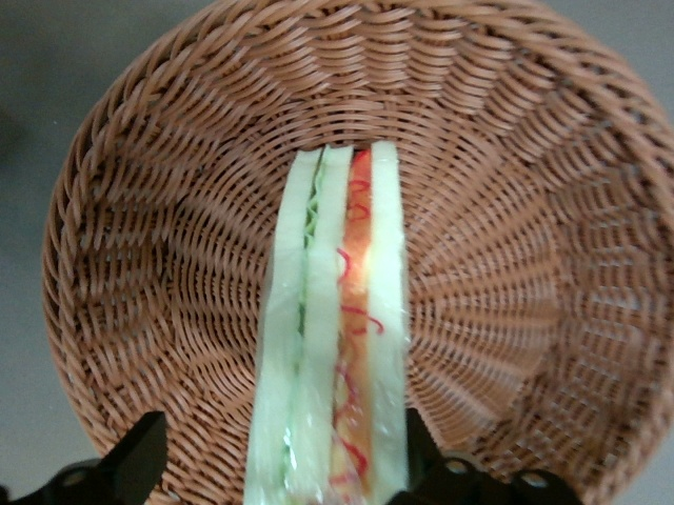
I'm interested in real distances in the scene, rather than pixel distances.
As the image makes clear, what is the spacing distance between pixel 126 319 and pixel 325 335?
129mm

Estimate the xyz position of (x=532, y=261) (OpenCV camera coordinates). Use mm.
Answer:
(100, 2, 211)

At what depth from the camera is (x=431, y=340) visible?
0.737 feet

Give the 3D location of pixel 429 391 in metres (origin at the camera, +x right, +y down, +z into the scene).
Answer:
(0.051, 0.077, 0.232)

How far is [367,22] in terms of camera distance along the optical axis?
6.38 inches

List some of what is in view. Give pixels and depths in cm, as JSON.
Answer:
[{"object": "sandwich", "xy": [332, 317], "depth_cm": 14.0}]

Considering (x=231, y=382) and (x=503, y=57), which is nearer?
(x=503, y=57)

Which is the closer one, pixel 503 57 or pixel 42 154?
pixel 503 57

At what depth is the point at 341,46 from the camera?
0.171 meters

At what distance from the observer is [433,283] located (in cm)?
21.6

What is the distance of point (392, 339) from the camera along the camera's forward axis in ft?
0.457

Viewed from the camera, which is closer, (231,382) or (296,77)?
(296,77)

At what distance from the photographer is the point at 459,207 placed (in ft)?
0.681

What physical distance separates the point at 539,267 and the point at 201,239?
0.178 meters

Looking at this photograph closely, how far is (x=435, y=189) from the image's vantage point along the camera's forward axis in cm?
20.6

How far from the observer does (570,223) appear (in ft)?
0.653

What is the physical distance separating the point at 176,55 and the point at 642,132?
183 mm

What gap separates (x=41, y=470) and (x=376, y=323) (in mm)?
280
